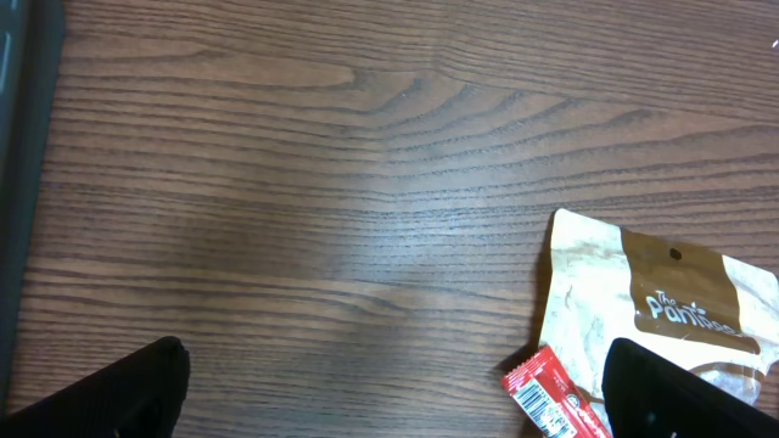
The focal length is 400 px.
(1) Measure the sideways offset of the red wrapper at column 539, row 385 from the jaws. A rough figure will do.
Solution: Right by 8 centimeters
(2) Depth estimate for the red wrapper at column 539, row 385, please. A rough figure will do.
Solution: 21 centimeters
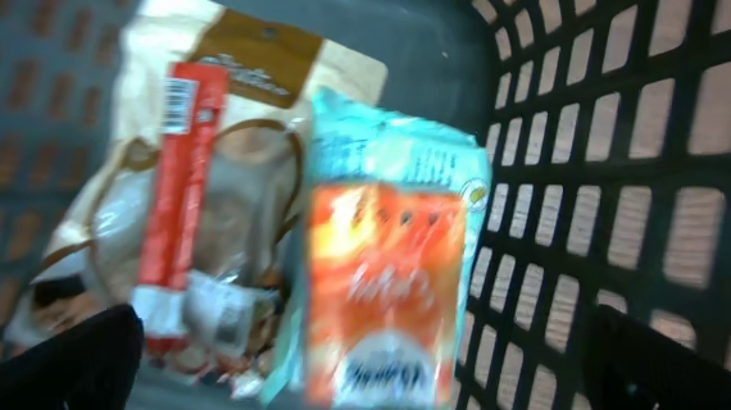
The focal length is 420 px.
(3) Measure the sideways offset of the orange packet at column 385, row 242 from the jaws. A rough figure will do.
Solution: Right by 1 centimeter
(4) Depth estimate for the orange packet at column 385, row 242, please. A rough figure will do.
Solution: 14 centimeters
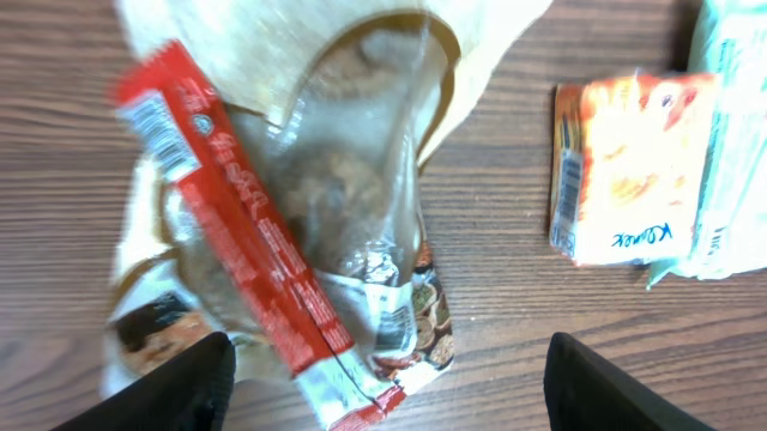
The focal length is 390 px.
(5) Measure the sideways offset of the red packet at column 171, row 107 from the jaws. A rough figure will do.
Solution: Left by 7 centimeters
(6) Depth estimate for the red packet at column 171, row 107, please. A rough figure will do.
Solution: 14 centimeters
